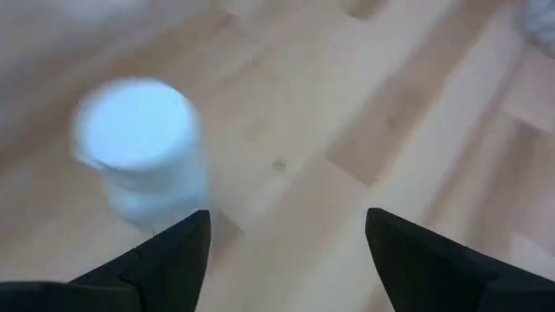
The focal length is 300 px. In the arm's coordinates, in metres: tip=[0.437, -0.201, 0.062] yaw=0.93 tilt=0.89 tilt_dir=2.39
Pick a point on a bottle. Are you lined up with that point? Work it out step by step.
Bottle: at (141, 139)
Spot straight below the gripper: (262, 265)
Error right in the picture ≈ -0.053 m
Error up in the picture ≈ 0.024 m
Picture right, in the arm's axes = (cos(yaw), sin(yaw)) = (cos(0.93), sin(0.93)) = (0.598, 0.802)
Picture up, in the arm's axes = (-sin(yaw), cos(yaw)) = (-0.802, 0.598)
Move = error right · picture right + error up · picture up = -0.053 · (0.598, 0.802) + 0.024 · (-0.802, 0.598) = (-0.051, -0.028) m
Goal = tip + move = (0.437, -0.201) + (-0.051, -0.028) = (0.386, -0.229) m
Distance to move = √((-0.051)² + (-0.028)²) = 0.058 m
Lined up (within 0.02 m)? 0.058 ≥ 0.02, so no
